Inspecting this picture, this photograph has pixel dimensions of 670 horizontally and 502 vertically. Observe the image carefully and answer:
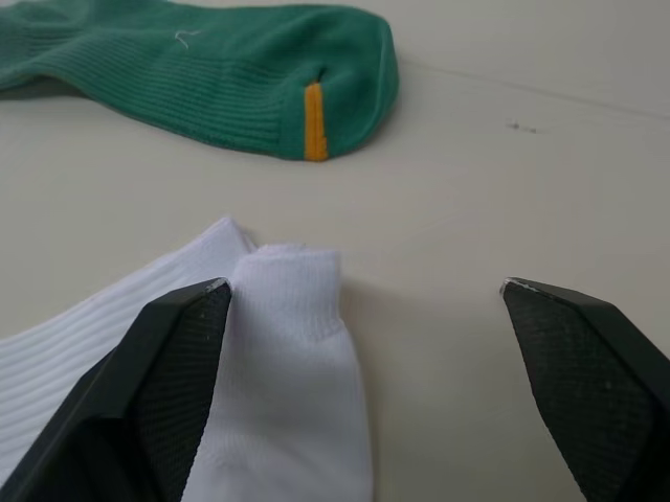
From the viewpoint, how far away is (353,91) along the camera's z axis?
5.83 inches

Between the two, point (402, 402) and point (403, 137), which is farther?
point (403, 137)

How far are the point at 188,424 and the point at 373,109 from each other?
0.385ft

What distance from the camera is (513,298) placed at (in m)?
0.098

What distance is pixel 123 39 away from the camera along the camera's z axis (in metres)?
0.183

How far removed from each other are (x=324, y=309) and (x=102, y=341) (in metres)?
0.064

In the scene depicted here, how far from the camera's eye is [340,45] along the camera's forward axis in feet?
0.534

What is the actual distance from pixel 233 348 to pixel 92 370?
0.039 meters

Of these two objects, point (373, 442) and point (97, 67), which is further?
point (97, 67)

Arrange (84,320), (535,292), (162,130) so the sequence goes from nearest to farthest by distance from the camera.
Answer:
(535,292) → (84,320) → (162,130)

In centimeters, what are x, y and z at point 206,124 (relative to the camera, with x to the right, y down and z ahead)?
(-4.8, -4.5, 15.1)

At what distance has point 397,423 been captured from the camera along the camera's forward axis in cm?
9.1

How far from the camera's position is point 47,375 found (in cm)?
10.7

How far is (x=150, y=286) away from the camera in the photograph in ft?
0.391

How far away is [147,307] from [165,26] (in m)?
0.173

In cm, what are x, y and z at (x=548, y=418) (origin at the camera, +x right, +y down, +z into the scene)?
(4.2, 3.4, 8.0)

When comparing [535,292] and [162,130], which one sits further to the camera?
[162,130]

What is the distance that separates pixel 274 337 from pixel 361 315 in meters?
0.022

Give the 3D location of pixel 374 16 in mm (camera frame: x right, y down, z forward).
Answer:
(16, -93, 163)

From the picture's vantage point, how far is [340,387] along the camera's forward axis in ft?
0.310

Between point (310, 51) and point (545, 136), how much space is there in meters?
0.096

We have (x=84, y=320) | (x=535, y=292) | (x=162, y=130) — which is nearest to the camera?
(x=535, y=292)

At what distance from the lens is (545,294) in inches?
3.28
